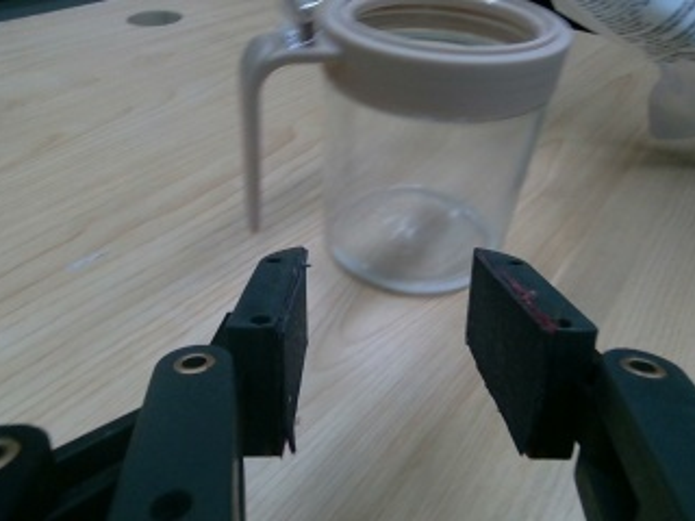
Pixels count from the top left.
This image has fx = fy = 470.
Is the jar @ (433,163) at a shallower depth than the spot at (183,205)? Yes.
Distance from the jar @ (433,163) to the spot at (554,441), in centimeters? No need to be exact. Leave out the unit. 10
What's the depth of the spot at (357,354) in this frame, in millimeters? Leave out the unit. 166
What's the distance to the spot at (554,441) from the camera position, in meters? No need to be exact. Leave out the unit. 0.08
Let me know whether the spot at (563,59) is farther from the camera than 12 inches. No.
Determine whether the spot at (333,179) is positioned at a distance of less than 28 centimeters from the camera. Yes.
